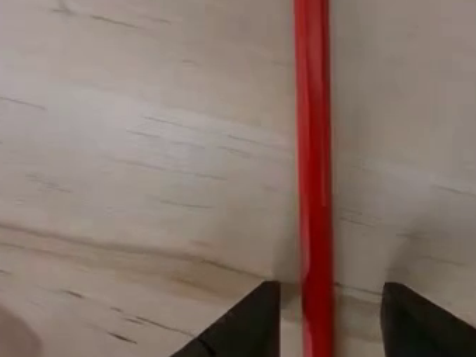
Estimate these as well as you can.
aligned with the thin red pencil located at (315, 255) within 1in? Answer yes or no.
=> Yes.
